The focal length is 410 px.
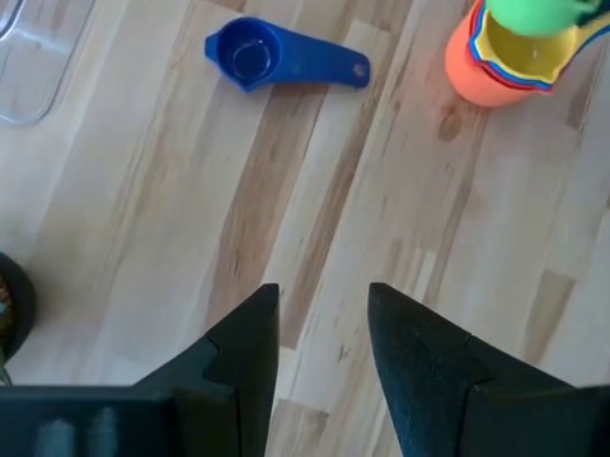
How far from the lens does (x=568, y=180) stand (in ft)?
1.20

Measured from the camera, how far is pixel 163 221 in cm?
32.7

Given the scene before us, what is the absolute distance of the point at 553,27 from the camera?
0.24m

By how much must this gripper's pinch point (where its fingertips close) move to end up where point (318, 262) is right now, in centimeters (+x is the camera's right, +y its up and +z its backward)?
(0.4, -0.8, -22.9)

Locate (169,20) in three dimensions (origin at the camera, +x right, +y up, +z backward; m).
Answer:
(-0.112, 0.172, -0.336)

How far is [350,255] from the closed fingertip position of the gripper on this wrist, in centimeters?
23.5

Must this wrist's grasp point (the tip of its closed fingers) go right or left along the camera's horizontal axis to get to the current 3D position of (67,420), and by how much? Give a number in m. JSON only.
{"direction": "left", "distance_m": 0.027}

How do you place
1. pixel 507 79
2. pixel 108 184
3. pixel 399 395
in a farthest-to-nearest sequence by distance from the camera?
pixel 108 184 → pixel 507 79 → pixel 399 395

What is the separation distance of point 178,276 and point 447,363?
28.9 cm

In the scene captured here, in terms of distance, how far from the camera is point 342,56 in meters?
0.34

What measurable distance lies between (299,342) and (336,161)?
0.497 ft

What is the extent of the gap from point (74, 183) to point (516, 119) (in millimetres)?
376

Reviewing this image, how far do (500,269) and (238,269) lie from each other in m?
0.22

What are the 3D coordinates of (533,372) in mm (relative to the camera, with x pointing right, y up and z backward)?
(35, -22, -64)

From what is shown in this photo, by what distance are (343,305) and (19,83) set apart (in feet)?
1.04

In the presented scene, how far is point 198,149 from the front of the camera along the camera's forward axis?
333mm

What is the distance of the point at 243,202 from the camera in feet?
1.10

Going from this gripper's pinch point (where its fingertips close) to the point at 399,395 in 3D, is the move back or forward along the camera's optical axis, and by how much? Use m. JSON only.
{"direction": "back", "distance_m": 0.024}

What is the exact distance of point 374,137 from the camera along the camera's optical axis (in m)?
0.35

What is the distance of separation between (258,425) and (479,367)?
41mm

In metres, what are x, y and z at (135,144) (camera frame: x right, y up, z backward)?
(-0.137, 0.068, -0.328)

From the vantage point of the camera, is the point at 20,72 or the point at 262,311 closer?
the point at 262,311

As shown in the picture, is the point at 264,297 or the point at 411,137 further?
the point at 411,137

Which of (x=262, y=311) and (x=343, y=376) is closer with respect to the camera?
(x=262, y=311)

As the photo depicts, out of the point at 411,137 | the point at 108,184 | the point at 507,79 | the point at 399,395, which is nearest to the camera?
the point at 399,395

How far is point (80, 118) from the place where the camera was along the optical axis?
1.064 ft

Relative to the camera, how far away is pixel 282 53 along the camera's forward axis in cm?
32.2
